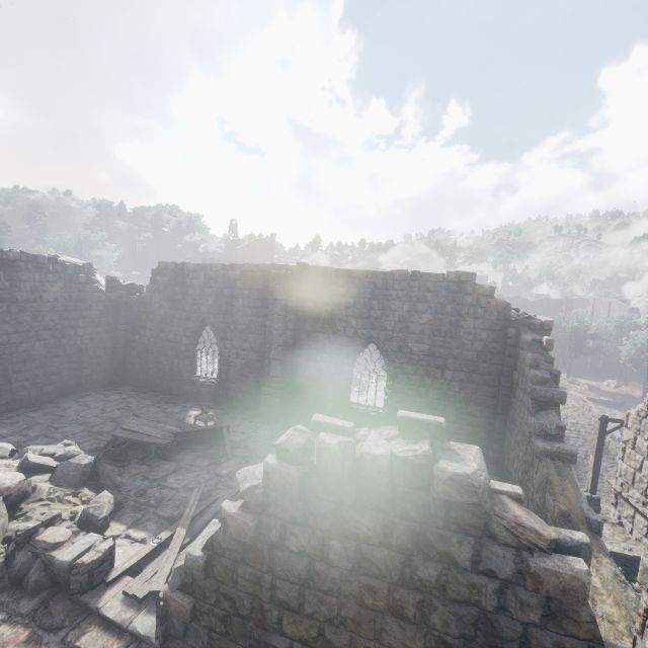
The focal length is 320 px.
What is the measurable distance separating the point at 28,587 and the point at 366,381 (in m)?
34.9

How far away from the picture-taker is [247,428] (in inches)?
525

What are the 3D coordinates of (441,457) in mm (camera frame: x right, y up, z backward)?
(1371, -1547, -3766)

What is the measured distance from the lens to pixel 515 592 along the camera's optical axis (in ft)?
11.4

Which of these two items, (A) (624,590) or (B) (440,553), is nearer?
(B) (440,553)

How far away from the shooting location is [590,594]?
5359 mm

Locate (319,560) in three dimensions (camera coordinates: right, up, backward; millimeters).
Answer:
(-58, -3024, -4145)

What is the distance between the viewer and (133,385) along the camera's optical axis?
17672 mm

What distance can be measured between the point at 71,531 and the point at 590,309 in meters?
87.1

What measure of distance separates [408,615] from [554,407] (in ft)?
24.7

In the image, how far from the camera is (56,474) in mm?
8227

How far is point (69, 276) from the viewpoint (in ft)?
49.4

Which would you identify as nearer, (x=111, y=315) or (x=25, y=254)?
(x=25, y=254)

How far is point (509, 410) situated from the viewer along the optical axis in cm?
1138

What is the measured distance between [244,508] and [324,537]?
45.5 inches

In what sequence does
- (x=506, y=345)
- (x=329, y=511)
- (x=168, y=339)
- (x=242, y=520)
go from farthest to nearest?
1. (x=168, y=339)
2. (x=506, y=345)
3. (x=242, y=520)
4. (x=329, y=511)

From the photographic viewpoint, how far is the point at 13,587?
235 inches

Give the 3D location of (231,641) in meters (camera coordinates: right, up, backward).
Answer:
(-1.34, -4.58, -4.67)

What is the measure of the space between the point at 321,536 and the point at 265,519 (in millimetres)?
785

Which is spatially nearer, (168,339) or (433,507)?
(433,507)

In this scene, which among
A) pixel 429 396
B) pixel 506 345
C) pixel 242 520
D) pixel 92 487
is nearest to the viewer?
pixel 242 520

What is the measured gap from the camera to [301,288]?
1427 cm

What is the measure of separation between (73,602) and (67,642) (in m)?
0.74
